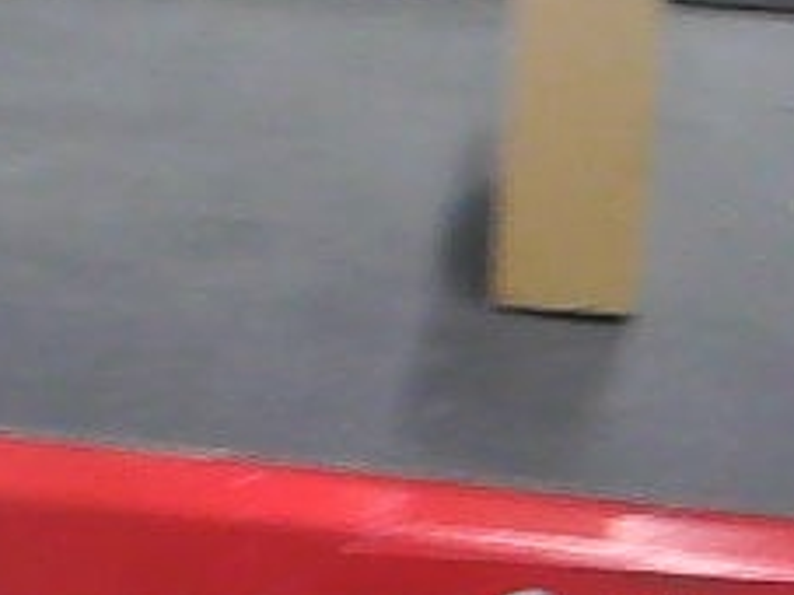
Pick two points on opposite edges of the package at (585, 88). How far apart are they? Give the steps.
Actual size: about 4.9 cm
Endpoints: (506, 82), (656, 94)
Size in the image = sqrt((656 - 506)^2 + (94 - 82)^2) = 150 px
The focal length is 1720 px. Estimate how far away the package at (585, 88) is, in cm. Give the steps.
Depth = focal length * actual size / size in the image = 1720 * 4.9 / 150 = 56.2 cm
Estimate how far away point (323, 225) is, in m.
0.747
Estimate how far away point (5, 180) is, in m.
0.787
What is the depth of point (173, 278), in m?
0.666
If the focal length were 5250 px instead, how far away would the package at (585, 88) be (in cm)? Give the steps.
Depth = focal length * actual size / size in the image = 5250 * 4.9 / 150 = 171.5 cm
